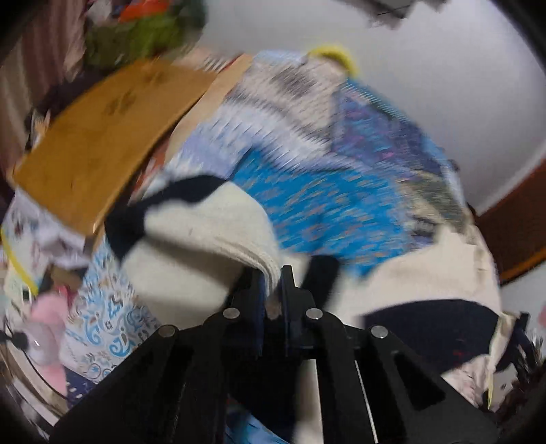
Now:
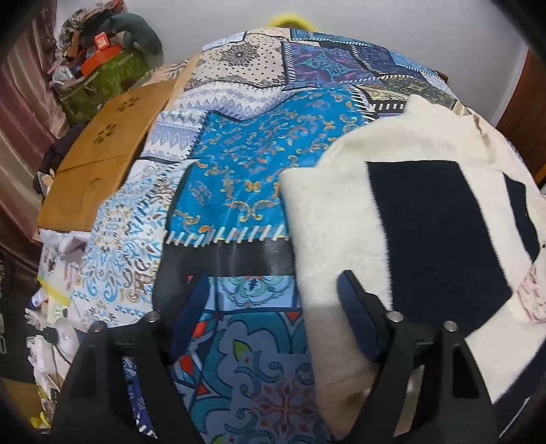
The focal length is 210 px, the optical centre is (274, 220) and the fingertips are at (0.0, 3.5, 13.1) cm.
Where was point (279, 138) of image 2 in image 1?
[329, 230]
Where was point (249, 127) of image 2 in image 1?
[288, 184]
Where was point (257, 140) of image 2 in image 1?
[300, 210]
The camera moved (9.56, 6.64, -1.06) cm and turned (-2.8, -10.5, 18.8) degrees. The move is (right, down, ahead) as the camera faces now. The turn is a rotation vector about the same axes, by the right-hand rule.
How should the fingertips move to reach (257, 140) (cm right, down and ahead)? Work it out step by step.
Same point in image 1: (300, 210)
Lens distortion: small
Corrected for the turn = (300, 210) rotated by (2.8, 10.5, -18.8) degrees = (333, 185)
Parallax in x = 333 - 257 = 76 px
Pixels from centre = 333 - 274 = 59 px
Depth = (focal length · move right - pixels from centre · move ahead) / parallax = (210 · 9.56 - 59 · (-1.06)) / 76 = (2007.6 - (-62.54)) / 76 = 2070.14 / 76 = 27.2 cm
Right of the camera ≈ -2.3 cm
Down from the camera ≈ -10.9 cm
From the fingertips = (right, down, depth) - fingertips = (-2.3, -10.9, 27.2) - (0.0, 3.5, 13.1) = (-2.3, -14.4, 14.1) cm
Would the fingertips close on that exact spot? no
